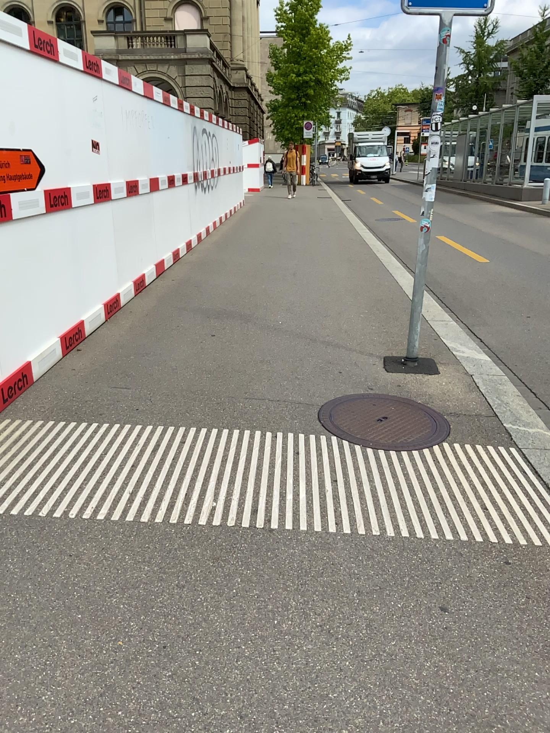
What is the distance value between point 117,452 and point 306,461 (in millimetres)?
960

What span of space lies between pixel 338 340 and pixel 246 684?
132 inches

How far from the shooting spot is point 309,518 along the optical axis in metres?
2.62

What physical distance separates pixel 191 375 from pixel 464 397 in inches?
71.2

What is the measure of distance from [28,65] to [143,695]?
3750 mm

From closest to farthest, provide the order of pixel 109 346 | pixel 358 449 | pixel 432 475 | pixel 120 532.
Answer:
1. pixel 120 532
2. pixel 432 475
3. pixel 358 449
4. pixel 109 346

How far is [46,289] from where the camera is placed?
13.4ft

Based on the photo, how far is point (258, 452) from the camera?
3168mm

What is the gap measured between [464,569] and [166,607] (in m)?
1.12

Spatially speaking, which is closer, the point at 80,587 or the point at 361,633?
the point at 361,633

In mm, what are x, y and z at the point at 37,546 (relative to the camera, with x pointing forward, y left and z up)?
(2365, 925, -707)

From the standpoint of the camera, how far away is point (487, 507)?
2744mm

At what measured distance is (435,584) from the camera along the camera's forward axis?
7.34 ft

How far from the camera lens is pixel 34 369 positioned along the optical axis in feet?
13.1

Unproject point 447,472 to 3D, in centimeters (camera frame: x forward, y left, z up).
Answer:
(304, -85, -54)

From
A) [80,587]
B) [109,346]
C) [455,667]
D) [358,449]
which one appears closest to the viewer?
[455,667]

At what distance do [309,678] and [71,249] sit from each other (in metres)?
3.64

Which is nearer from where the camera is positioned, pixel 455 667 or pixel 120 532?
pixel 455 667

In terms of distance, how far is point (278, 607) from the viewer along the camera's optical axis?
6.86 feet

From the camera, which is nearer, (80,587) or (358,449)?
(80,587)

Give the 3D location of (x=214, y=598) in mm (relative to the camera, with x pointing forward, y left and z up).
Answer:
(2121, 213, -813)

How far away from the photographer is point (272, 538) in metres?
2.48

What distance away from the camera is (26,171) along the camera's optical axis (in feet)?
12.1
